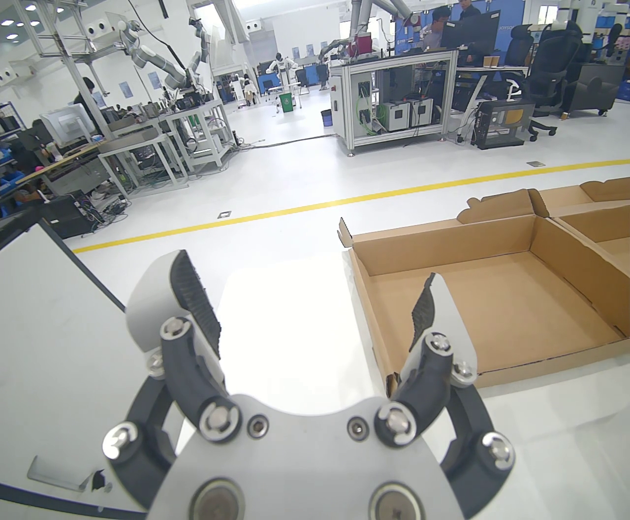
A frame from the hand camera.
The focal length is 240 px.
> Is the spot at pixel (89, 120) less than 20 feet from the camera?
Yes
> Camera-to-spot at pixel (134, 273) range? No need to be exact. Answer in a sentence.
Along the camera's viewing axis, the spot at pixel (134, 273) is 6 feet out.
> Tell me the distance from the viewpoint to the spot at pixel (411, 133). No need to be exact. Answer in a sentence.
The spot at pixel (411, 133) is at a depth of 9 feet.
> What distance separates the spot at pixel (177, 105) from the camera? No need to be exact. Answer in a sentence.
The range from the camera to the spot at pixel (177, 105) is 10 feet.
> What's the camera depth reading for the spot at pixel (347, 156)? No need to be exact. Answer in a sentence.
From the viewpoint of this photo, the spot at pixel (347, 156) is 9 feet away.
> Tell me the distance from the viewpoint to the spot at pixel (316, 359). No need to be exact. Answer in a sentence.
The camera sees the spot at pixel (316, 359) at a depth of 1 foot.
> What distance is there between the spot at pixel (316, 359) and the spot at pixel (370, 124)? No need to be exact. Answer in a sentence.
Going straight from the spot at pixel (316, 359) to the spot at pixel (370, 124) covers 10 feet.
